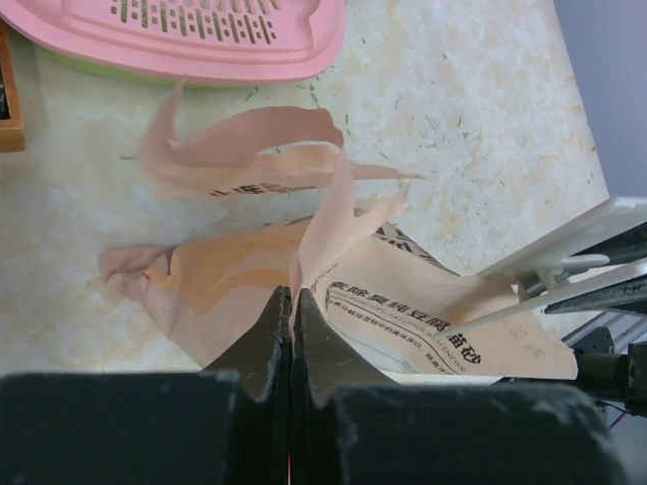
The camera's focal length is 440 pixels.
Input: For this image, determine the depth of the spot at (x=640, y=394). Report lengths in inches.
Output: 20.8
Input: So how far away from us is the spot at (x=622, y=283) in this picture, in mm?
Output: 178
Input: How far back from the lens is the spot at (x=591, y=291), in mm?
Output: 181
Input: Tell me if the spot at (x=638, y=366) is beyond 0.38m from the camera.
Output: Yes
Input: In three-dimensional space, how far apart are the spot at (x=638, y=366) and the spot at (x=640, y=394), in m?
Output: 0.033
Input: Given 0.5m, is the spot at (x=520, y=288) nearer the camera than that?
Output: Yes
